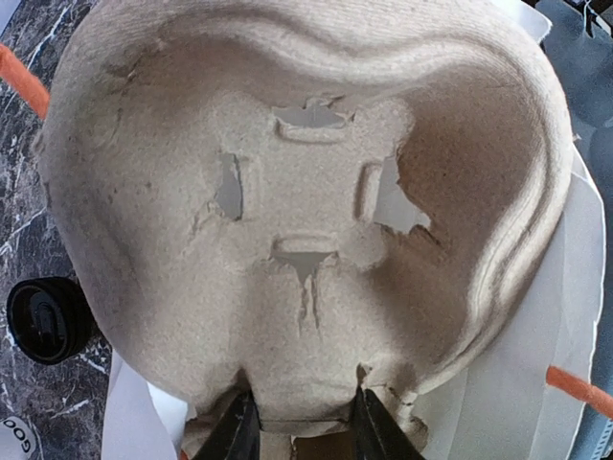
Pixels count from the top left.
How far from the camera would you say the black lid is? Roughly 265 mm
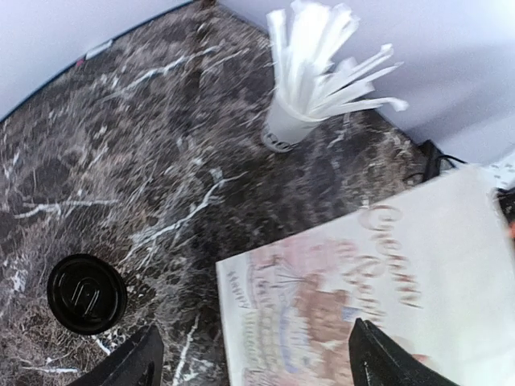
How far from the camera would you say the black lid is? Roughly 258 mm
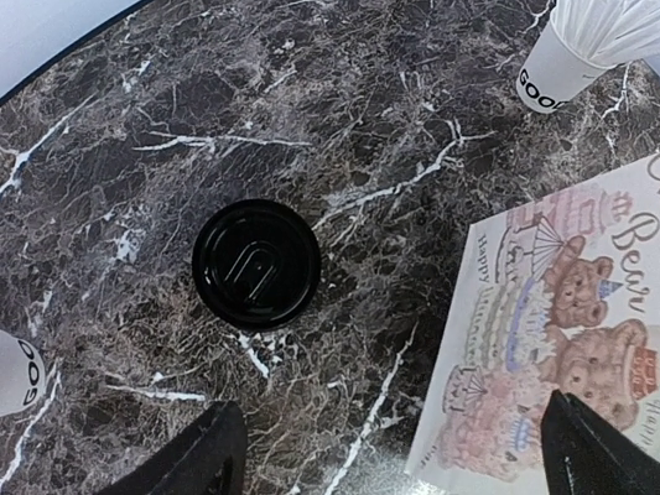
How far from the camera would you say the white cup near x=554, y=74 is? Roughly 407 mm
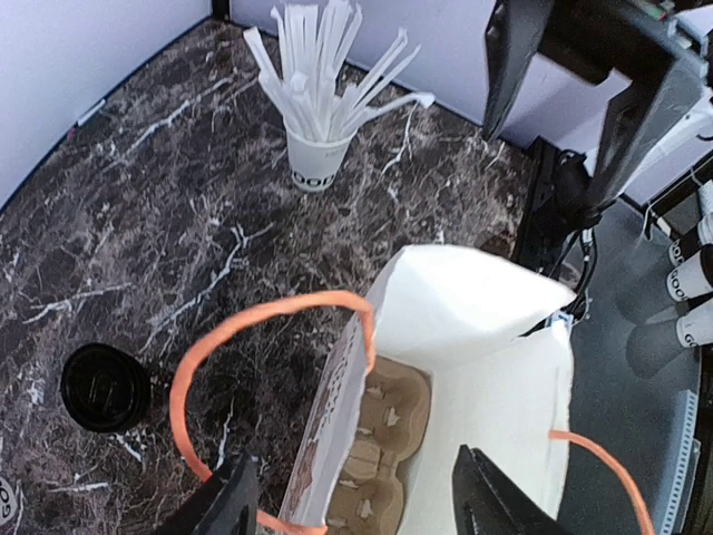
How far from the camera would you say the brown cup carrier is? Roughly 366 mm
